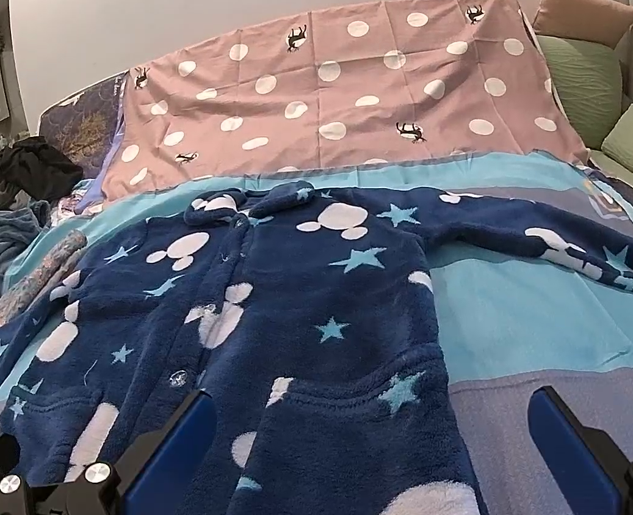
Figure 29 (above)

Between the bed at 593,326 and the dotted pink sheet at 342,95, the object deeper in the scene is the dotted pink sheet.
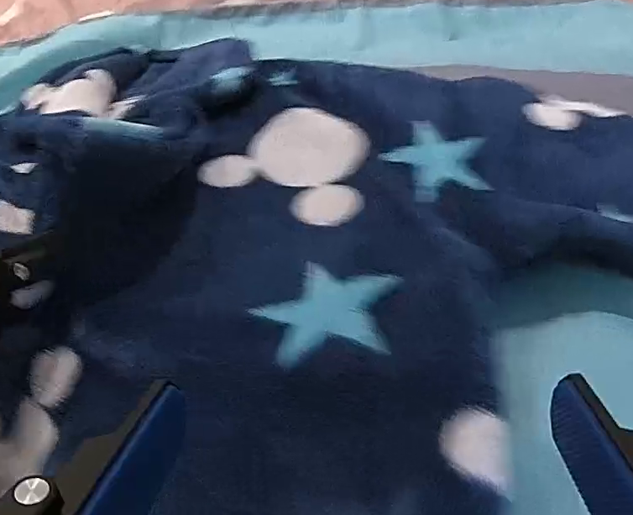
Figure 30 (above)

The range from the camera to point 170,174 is 25.2 centimeters.
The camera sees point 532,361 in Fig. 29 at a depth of 24.2 centimeters.
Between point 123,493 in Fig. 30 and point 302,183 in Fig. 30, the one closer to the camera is point 123,493 in Fig. 30.
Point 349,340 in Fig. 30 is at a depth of 18.2 centimeters.
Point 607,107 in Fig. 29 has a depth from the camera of 95.0 centimeters.
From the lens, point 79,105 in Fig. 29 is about 123.5 centimeters away.
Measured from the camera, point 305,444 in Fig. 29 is 19.7 centimeters away.
